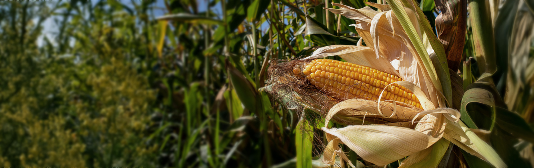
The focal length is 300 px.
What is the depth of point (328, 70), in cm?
42.3
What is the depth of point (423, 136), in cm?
36.7
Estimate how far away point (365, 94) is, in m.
0.43
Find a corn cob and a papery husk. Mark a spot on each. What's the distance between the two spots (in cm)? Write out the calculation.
Corn cob: pixel (355, 81), depth: about 42.0 cm
Papery husk: pixel (391, 44), depth: about 45.8 cm
Offset in the image plane: about 8.7 cm
Depth offset = 45.8 - 42.0 = 3.8 cm
Total distance = sqrt(offset in the image plane^2 + depth offset^2) = sqrt(8.7^2 + 3.8^2) = 9.5 cm
